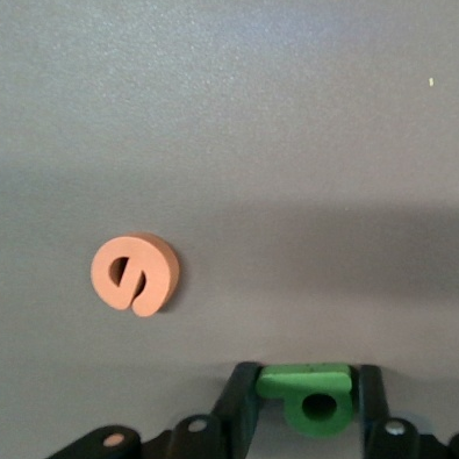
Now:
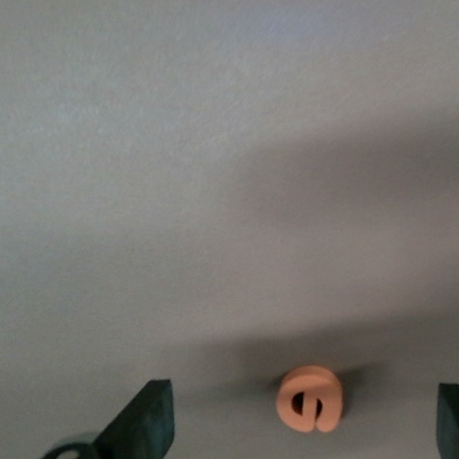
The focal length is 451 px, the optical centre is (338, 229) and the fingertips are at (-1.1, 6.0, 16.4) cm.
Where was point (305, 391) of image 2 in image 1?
[131, 257]
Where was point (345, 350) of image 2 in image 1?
[198, 228]
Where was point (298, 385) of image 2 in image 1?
[124, 247]
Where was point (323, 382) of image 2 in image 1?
[155, 253]
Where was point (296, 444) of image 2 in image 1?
[101, 322]
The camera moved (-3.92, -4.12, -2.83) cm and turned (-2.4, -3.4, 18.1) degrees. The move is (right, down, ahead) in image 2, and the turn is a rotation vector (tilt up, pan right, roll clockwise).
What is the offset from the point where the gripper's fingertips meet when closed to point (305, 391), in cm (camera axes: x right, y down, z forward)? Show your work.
In image 1: (131, 257)
Lens distortion: small
With the camera's turn undone = (131, 257) rotated by (2.4, 3.4, -18.1) degrees = (178, 295)
Shift in x = 178 − 305 = -127 px
Pixels from centre = 178 − 338 = -160 px
Depth = (focal length × move right − pixels from centre × move ahead) ÷ shift = (451 × (-3.92) − (-160) × (-2.83)) ÷ (-127) = (-1767.92 − 452.8) ÷ (-127) = -2220.72 ÷ (-127) = 17.5 cm
Right of the camera = (x − centre x) × depth ÷ focal length = (305 − 338) × 17.5 ÷ 451 = -1.3 cm
Down from the camera = (y − centre y) × depth ÷ focal length = (391 − 229) × 17.5 ÷ 451 = 6.3 cm
From the fingertips = (right, down, depth) − fingertips = (-1.3, 6.3, 17.5) − (-1.1, 6.0, 16.4) = (-0.2, 0.3, 1.1) cm
If I closed now, would that point be between the fingertips? maybe
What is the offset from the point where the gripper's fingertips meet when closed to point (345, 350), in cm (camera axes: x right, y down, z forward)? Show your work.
In image 1: (198, 228)
Lens distortion: small
With the camera's turn undone = (198, 228) rotated by (2.4, 3.4, -18.1) degrees = (230, 248)
Shift in x = 230 − 345 = -115 px
Pixels from centre = 230 − 338 = -108 px
Depth = (focal length × move right − pixels from centre × move ahead) ÷ shift = (451 × (-3.92) − (-108) × (-2.83)) ÷ (-115) = (-1767.92 − 305.64) ÷ (-115) = -2073.56 ÷ (-115) = 18.0 cm
Right of the camera = (x − centre x) × depth ÷ focal length = (345 − 338) × 18.0 ÷ 451 = 0.3 cm
Down from the camera = (y − centre y) × depth ÷ focal length = (350 − 229) × 18.0 ÷ 451 = 4.8 cm
From the fingertips = (right, down, depth) − fingertips = (0.3, 4.8, 18.0) − (-1.1, 6.0, 16.4) = (1.4, -1.2, 1.6) cm
If I closed now, would that point be between the fingertips? no
